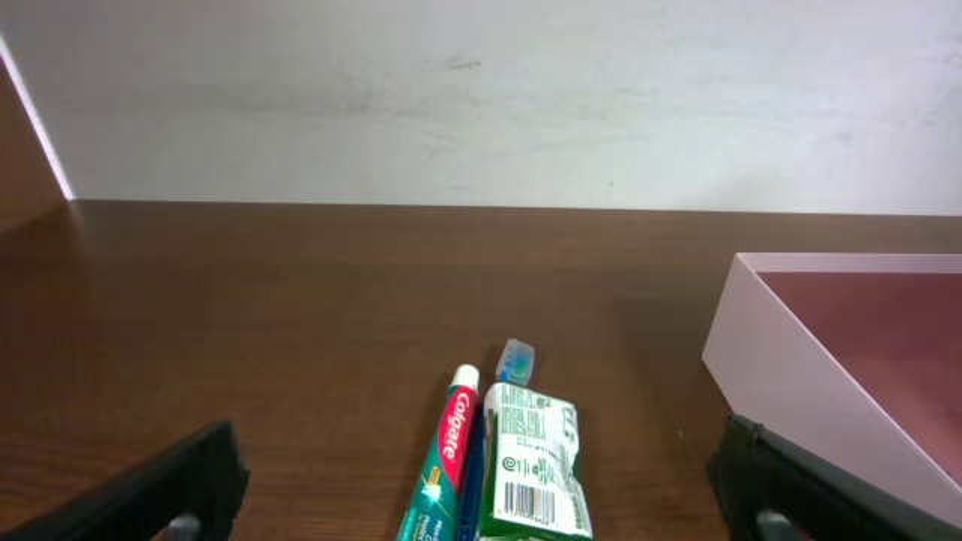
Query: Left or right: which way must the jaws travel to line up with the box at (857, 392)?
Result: right
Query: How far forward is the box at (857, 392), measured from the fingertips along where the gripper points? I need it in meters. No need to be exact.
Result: 0.11 m
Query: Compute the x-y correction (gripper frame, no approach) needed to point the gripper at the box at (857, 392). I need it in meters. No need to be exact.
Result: right 0.17 m, down 0.08 m
